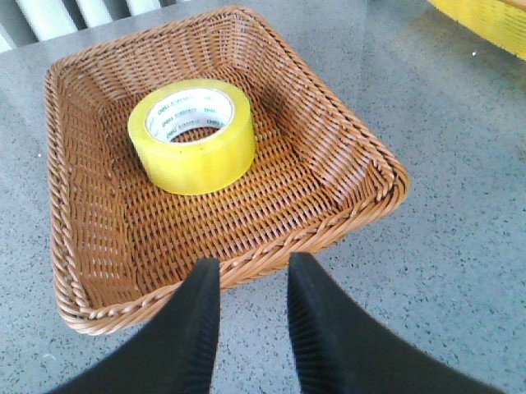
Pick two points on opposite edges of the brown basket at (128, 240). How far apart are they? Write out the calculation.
Physical size ≈ 23.8 cm
Opposite edges: (51, 208), (339, 100)
Size in pixels = sqrt((339 - 51)^2 + (208 - 100)^2) = 308 px
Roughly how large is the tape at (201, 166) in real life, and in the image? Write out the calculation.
Physical size ≈ 10.0 cm
Opposite edges: (136, 151), (251, 122)
Size in pixels = sqrt((251 - 136)^2 + (151 - 122)^2) = 119 px
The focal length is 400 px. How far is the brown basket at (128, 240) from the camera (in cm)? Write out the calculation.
Distance = focal length * physical size / size in pixels = 400 * 23.8 / 308 = 30.9 cm
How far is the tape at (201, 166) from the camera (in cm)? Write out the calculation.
Distance = focal length * physical size / size in pixels = 400 * 10.0 / 119 = 33.6 cm
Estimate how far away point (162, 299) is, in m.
0.232
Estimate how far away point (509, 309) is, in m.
0.274
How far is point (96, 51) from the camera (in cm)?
44.0
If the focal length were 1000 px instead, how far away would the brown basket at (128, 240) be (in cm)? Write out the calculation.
Distance = focal length * physical size / size in pixels = 1000 * 23.8 / 308 = 77.3 cm
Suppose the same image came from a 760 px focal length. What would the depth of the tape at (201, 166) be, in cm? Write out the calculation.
Distance = focal length * physical size / size in pixels = 760 * 10.0 / 119 = 63.9 cm
